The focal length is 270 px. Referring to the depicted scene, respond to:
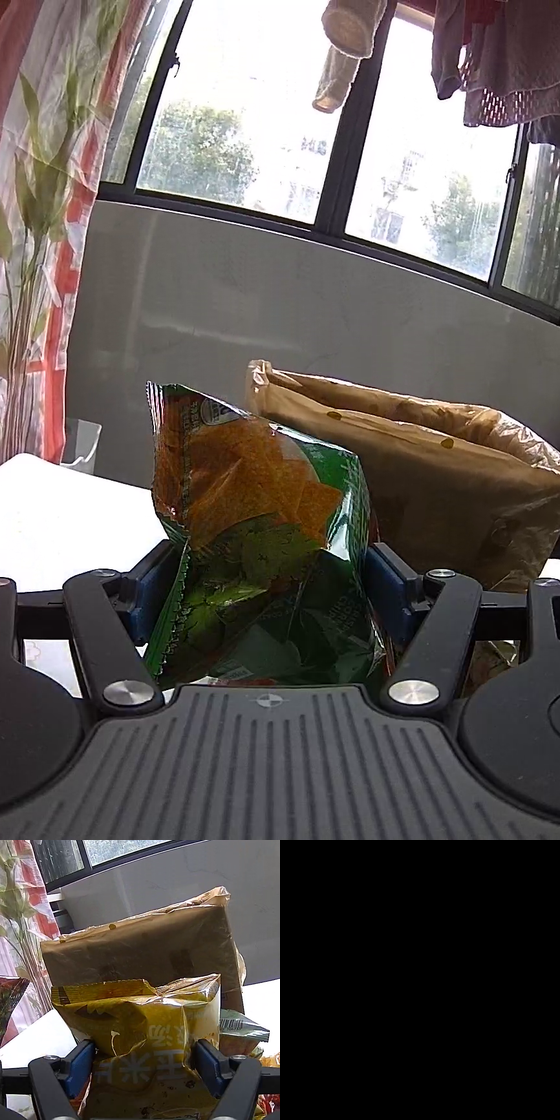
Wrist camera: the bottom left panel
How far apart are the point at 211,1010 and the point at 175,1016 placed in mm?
29

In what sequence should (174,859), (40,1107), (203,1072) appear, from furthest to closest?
(174,859), (203,1072), (40,1107)

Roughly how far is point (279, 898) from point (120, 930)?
143.8 cm

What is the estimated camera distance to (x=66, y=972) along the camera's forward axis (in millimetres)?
419

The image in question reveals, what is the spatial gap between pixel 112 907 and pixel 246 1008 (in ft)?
4.301

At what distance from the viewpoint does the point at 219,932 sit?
0.327 metres

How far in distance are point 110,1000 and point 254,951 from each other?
1632mm

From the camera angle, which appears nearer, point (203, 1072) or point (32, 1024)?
point (203, 1072)

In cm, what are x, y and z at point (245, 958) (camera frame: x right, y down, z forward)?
(65.3, -13.7, 160.4)

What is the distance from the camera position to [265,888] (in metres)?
1.431

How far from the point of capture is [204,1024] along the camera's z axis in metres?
0.128

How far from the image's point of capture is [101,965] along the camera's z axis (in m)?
0.392

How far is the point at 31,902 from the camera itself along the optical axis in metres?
0.914

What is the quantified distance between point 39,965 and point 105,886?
0.886 m

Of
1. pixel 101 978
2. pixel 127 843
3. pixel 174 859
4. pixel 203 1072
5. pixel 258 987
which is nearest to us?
pixel 203 1072

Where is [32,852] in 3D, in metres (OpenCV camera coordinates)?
(-0.431, -0.510, 0.945)

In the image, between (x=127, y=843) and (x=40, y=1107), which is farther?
(x=127, y=843)

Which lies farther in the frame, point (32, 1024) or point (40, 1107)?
point (32, 1024)

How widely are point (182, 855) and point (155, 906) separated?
0.350m

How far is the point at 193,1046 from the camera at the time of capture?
0.394ft

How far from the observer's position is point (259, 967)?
1608mm

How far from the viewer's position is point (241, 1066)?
0.285 feet

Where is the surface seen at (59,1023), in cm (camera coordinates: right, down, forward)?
(-22.1, 12.0, 72.8)
